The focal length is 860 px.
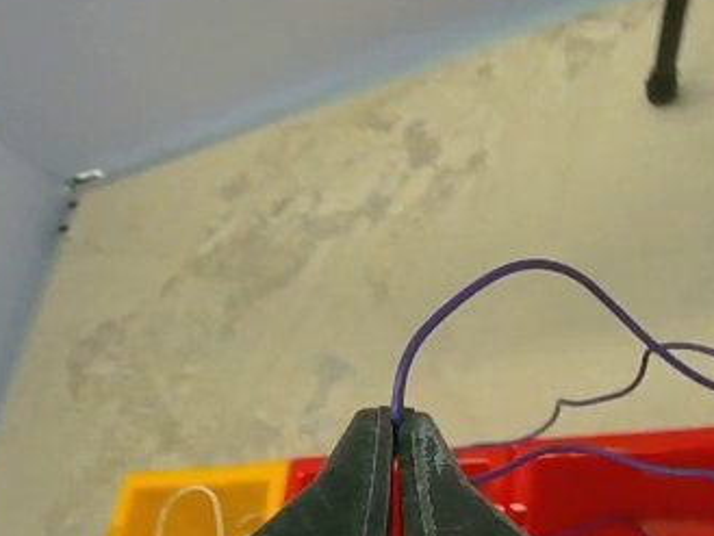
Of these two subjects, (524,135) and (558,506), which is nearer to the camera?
(558,506)

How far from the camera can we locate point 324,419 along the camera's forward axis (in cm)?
52.8

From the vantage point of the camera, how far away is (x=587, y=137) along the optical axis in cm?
52.5

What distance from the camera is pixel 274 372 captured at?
1.884ft

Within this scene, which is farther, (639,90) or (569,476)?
(639,90)

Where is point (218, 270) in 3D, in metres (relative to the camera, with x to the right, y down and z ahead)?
(-0.106, 0.002, 0.668)

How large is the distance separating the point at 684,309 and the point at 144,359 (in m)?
0.41

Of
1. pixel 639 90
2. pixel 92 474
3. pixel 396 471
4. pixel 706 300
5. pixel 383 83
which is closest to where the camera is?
pixel 396 471

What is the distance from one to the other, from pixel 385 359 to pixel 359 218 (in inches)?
4.86

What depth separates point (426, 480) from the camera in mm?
104

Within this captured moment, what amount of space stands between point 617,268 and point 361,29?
1.029 feet

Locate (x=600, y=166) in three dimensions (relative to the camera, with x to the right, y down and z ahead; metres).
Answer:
(0.145, -0.061, 0.508)

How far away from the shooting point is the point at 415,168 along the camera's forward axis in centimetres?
60.0

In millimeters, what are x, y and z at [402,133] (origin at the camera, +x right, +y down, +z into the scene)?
(34, -97, 629)

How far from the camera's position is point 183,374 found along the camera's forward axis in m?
0.63

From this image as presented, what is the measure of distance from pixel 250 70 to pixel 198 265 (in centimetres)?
17.3

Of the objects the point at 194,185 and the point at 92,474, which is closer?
the point at 92,474

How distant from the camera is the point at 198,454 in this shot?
22.65 inches

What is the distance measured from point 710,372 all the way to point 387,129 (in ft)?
1.05

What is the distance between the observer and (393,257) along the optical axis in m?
0.57

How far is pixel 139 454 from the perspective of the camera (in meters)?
0.61

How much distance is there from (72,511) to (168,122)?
36.0 centimetres

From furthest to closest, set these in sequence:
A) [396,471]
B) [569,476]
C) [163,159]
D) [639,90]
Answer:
1. [163,159]
2. [639,90]
3. [569,476]
4. [396,471]
